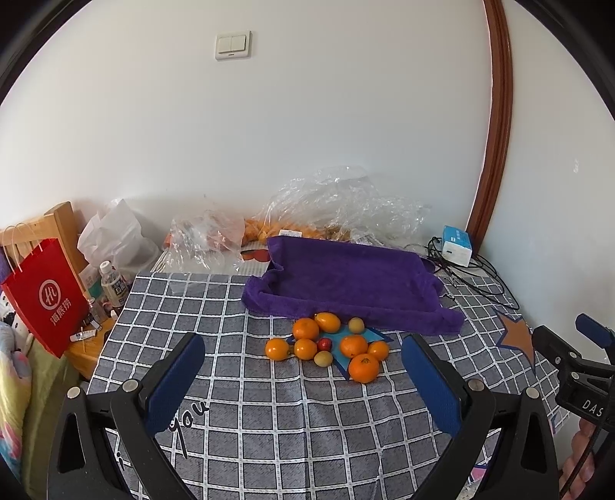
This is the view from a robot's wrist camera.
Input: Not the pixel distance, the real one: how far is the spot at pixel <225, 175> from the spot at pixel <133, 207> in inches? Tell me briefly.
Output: Close to 13.0 inches.
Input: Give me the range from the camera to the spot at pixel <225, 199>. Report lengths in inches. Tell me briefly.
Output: Close to 24.0 inches.
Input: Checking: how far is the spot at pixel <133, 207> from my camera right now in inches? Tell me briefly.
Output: 23.2 inches.
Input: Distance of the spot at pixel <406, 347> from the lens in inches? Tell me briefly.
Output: Estimated at 4.1 inches.
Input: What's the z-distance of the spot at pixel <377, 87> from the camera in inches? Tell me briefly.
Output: 18.2 inches or so.
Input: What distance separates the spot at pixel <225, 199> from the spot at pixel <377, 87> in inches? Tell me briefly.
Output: Straight line: 20.2 inches.
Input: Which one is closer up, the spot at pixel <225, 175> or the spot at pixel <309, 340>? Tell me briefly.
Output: The spot at pixel <309, 340> sits closer.
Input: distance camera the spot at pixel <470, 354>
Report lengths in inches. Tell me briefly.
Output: It's about 12.7 inches away.
